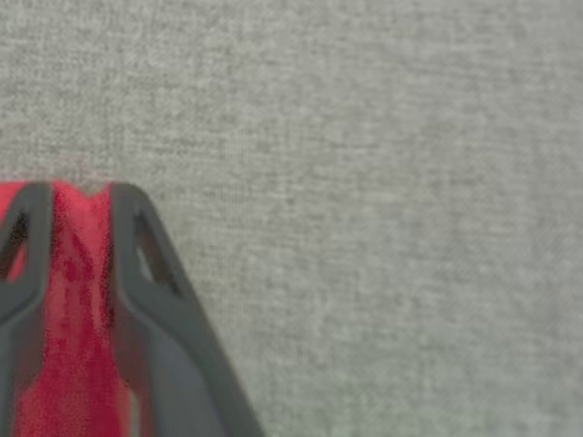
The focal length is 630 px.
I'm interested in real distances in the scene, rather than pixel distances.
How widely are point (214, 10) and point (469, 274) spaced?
0.213 feet

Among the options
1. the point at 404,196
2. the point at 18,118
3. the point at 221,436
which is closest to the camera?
the point at 221,436

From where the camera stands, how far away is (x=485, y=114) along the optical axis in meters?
0.131

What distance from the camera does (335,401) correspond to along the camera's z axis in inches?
4.35

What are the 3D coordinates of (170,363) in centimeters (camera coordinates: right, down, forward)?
(-1.3, 1.6, 7.0)

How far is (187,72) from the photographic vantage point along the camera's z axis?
0.372 ft

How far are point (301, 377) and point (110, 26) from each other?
0.070 m

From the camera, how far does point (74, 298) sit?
0.308ft

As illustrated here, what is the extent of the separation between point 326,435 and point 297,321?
0.018 m

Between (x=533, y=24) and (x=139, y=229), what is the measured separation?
0.092 metres

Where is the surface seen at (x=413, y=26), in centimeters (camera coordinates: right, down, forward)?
(2.3, -3.7, 13.0)

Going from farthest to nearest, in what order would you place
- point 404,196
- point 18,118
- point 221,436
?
point 404,196 → point 18,118 → point 221,436

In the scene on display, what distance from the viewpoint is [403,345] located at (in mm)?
116

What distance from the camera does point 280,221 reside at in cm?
11.3

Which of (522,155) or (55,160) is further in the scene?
(522,155)

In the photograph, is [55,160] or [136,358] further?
[55,160]

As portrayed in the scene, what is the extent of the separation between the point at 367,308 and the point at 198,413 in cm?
5.4

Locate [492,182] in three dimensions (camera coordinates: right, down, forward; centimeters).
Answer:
(3.5, -0.7, 12.8)

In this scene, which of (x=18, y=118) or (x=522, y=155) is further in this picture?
(x=522, y=155)

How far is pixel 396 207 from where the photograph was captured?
0.396ft

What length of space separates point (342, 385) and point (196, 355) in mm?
45

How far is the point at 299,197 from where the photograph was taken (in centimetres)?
11.5

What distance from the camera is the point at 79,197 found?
0.100 m
